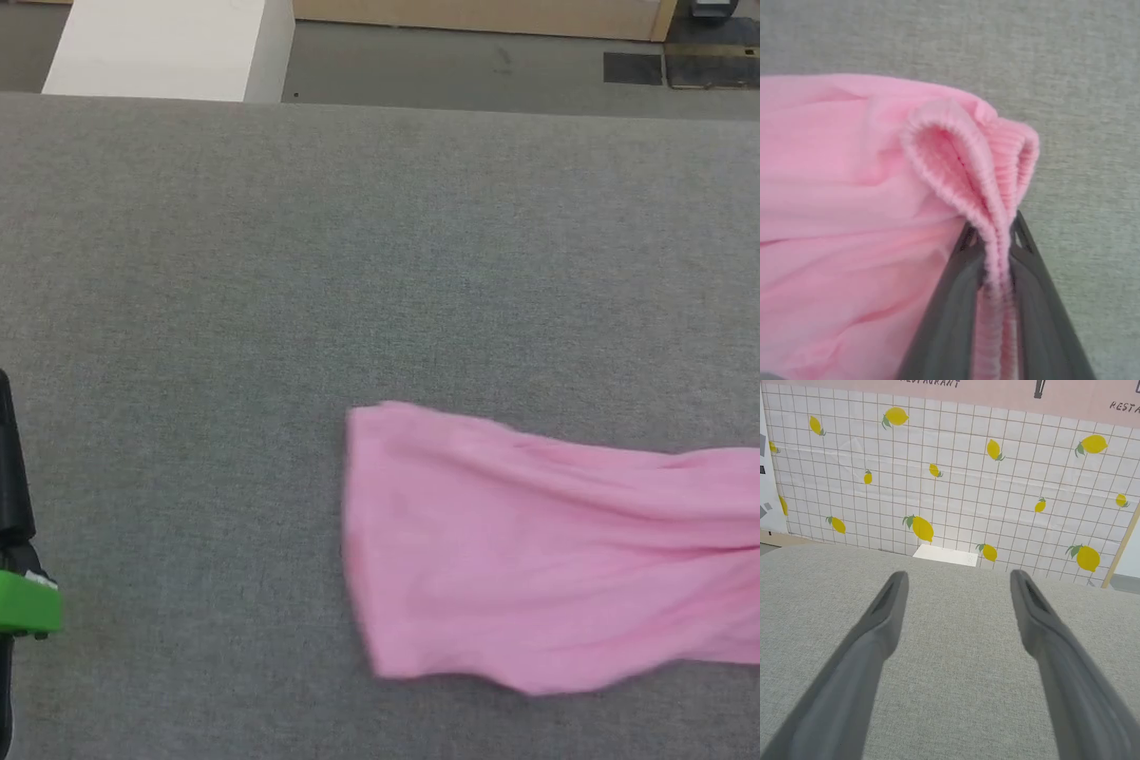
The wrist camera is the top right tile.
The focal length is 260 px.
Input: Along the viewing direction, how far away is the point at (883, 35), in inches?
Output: 4.1 inches
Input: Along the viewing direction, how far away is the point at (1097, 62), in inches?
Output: 3.8 inches
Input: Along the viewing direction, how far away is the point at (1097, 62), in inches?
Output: 3.8 inches
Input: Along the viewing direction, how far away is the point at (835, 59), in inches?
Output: 4.2 inches
